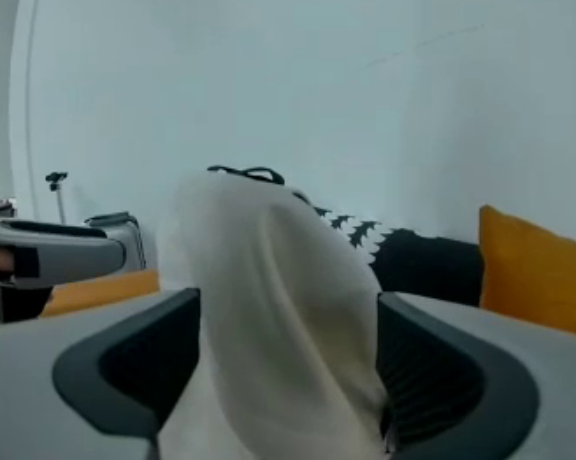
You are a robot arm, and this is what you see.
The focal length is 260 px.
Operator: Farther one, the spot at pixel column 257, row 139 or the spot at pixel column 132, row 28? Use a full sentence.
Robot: Comparing the spot at pixel column 132, row 28 and the spot at pixel column 257, row 139, the more distant object is the spot at pixel column 132, row 28.
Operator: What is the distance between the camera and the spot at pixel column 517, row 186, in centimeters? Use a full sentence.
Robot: Relative to the camera, the spot at pixel column 517, row 186 sits at a depth of 26.6 cm.
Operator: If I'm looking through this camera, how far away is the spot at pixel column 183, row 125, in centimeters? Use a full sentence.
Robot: In camera coordinates, the spot at pixel column 183, row 125 has a depth of 126.9 cm.
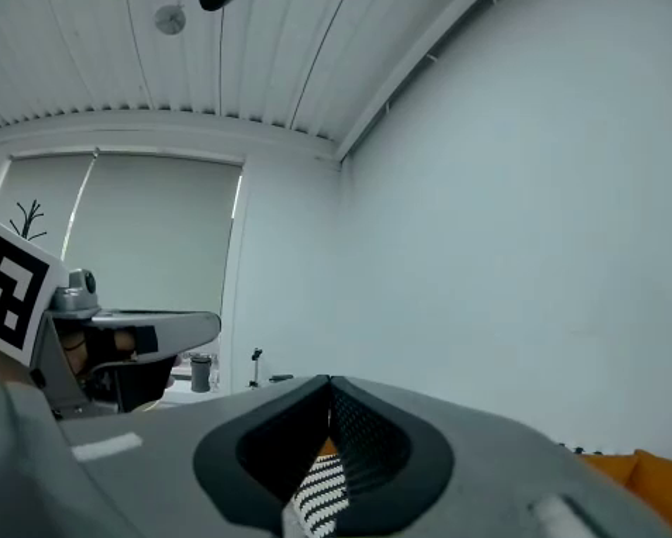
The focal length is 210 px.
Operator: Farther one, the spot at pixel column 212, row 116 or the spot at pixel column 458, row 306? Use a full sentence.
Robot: Comparing the spot at pixel column 458, row 306 and the spot at pixel column 212, row 116, the more distant object is the spot at pixel column 212, row 116.
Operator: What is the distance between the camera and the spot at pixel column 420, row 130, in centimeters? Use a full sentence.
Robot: Relative to the camera, the spot at pixel column 420, row 130 sits at a depth of 118.5 cm.
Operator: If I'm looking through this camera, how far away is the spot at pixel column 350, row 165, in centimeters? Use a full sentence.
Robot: In camera coordinates, the spot at pixel column 350, row 165 has a depth of 207.0 cm.
